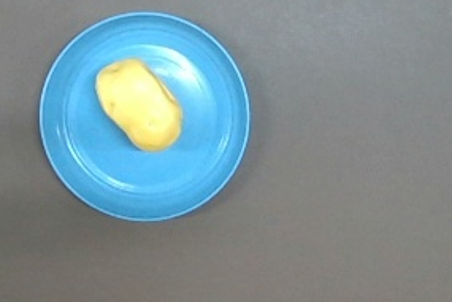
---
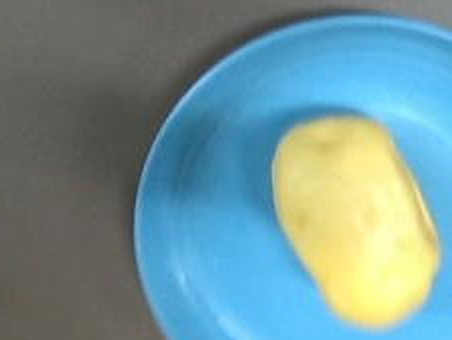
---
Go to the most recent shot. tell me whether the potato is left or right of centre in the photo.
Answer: right
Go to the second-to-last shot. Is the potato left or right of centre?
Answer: left
